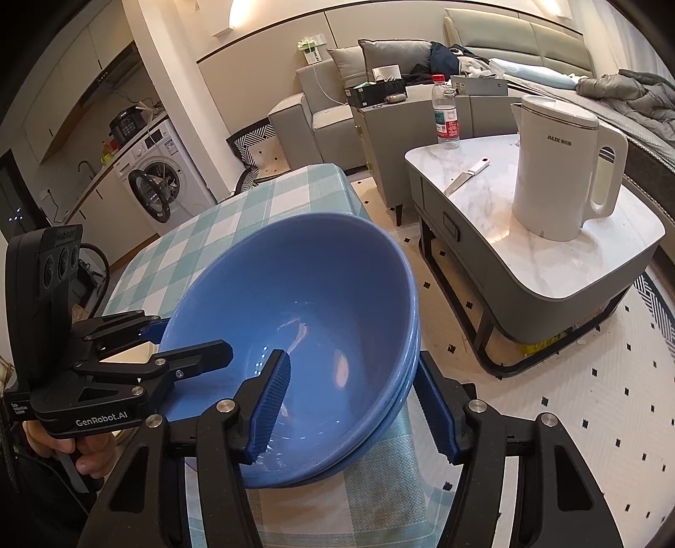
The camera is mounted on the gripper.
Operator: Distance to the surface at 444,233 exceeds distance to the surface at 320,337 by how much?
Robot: Approximately 15.7 in.
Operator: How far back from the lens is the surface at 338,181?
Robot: Approximately 17.2 in.
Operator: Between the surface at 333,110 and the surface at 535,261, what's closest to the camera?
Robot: The surface at 535,261.
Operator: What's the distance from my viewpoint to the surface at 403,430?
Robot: Approximately 6.7 in.
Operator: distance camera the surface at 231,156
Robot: Approximately 66.3 in.
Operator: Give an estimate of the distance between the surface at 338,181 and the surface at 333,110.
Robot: Approximately 53.6 in.
